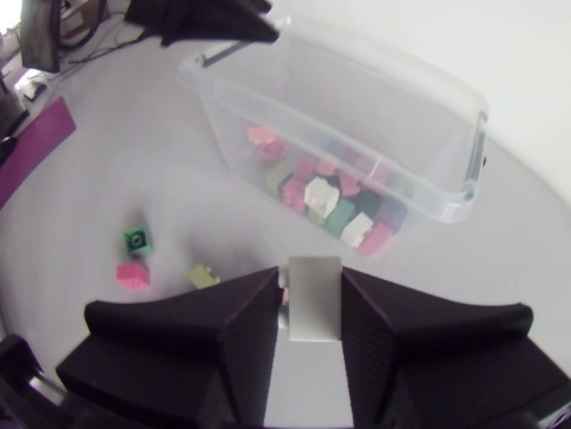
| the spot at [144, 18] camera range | 10.0 centimeters |
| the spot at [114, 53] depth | 61.4 centimeters |
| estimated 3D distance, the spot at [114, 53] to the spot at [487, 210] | 103.8 centimeters |
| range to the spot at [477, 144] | 19.6 centimeters |
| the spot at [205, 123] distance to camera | 42.7 centimeters |
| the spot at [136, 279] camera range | 26.4 centimeters |
